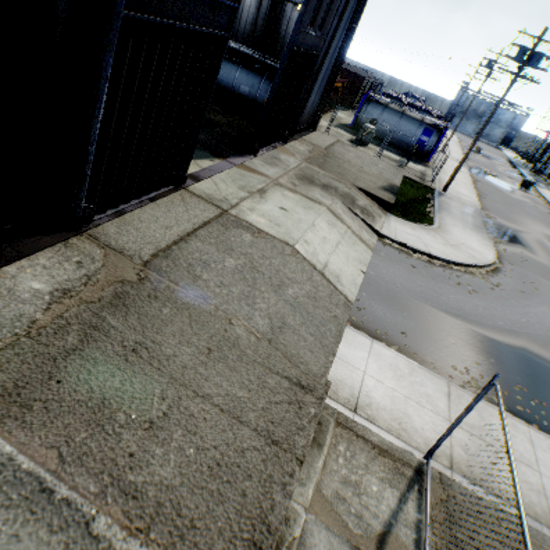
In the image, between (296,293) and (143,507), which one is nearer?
(143,507)

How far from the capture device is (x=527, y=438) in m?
10.4

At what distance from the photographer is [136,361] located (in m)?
6.97

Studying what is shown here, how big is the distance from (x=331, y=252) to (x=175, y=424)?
8.78 metres

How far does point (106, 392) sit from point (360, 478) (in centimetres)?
432

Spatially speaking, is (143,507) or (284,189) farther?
(284,189)

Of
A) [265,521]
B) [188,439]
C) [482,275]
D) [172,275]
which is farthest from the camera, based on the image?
[482,275]

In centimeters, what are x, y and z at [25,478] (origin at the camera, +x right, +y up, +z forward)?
(-283, -228, 497)

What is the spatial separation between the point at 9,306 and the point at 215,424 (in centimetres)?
375

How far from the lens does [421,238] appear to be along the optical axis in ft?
63.2

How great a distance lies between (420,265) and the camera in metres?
17.1

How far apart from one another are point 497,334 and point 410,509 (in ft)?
29.2

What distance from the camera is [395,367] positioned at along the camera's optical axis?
1062 centimetres

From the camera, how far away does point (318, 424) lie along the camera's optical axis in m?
8.21

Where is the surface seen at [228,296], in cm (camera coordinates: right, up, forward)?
(-102, -43, 939)

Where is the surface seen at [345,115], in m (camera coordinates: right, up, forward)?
(6.37, 14.92, 41.11)

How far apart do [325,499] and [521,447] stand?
17.5 ft

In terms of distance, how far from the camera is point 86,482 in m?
5.22

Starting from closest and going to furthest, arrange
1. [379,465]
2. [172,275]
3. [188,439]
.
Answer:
[188,439] → [379,465] → [172,275]

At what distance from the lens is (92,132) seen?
8.07 m

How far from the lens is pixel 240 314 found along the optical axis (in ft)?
29.8

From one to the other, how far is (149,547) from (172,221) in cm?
761

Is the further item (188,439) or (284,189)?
(284,189)
